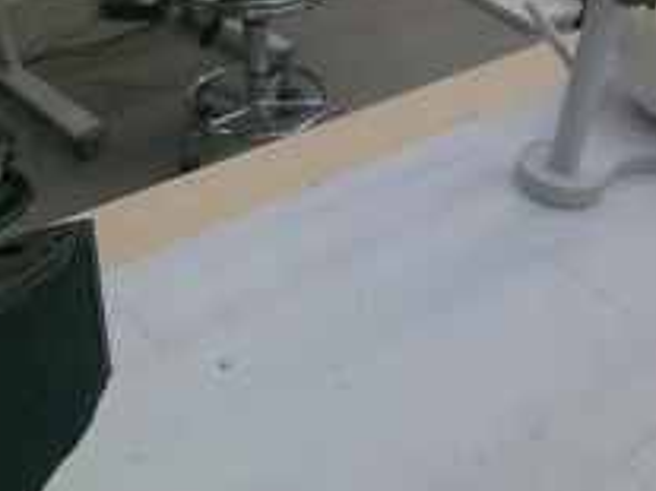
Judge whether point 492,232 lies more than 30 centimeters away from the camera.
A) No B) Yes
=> B
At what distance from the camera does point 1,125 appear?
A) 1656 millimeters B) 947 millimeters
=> A
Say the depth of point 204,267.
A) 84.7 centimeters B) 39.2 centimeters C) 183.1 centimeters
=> B
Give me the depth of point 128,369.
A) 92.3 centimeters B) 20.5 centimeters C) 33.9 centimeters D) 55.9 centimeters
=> C
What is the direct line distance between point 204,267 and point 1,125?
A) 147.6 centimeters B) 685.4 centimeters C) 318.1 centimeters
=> A
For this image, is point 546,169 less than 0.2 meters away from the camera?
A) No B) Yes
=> A
